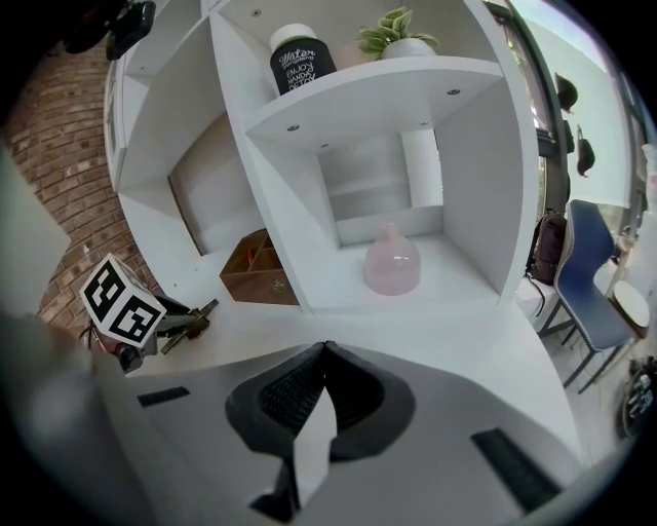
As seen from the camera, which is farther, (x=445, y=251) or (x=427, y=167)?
(x=427, y=167)

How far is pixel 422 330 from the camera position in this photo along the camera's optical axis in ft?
0.46

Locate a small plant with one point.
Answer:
(395, 33)

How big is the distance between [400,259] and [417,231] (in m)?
0.20

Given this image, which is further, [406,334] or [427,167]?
[427,167]

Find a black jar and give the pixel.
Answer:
(302, 59)

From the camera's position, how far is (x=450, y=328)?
0.420ft

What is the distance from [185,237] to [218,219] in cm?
18.0

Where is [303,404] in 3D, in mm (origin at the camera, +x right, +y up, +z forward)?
(-15, -85, 75)

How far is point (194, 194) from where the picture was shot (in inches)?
21.57

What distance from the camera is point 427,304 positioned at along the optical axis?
16.4cm

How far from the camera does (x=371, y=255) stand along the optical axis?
195mm

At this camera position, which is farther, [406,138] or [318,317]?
[406,138]

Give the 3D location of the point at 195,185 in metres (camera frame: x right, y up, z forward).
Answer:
(-0.593, 0.358, 0.522)

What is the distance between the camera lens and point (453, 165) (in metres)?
0.19

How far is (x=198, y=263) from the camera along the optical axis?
23.67 inches

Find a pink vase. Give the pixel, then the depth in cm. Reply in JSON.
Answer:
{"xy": [391, 262], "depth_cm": 17.6}

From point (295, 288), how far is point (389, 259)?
125 millimetres

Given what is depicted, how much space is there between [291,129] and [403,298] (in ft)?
0.81

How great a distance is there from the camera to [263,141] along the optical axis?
13.8cm
